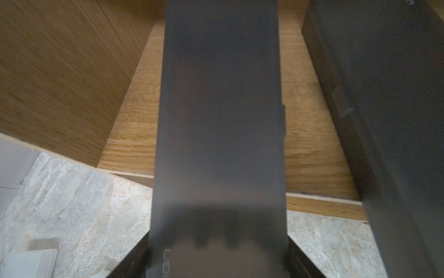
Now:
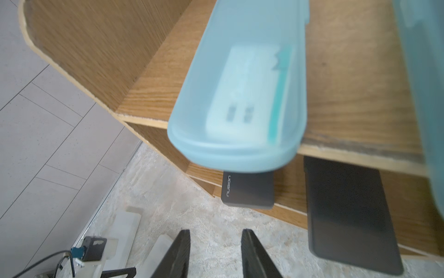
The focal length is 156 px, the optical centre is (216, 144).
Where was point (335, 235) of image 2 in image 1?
out of view
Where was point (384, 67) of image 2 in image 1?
moved
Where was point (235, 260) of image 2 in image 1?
out of view
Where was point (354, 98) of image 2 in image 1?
moved
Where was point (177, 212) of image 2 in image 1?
[119, 230]
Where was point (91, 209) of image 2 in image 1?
out of view
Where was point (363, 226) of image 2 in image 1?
out of view
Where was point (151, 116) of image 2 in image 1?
moved
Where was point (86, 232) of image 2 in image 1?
out of view
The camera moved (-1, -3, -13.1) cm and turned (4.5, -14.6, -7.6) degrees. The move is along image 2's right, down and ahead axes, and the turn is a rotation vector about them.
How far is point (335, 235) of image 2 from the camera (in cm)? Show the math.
Same point in image 1: out of view, so can't triangulate
Depth ≈ 15.5 cm
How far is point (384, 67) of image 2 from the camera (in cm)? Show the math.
Same point in image 1: it moved, so can't triangulate
Depth ≈ 8.3 cm
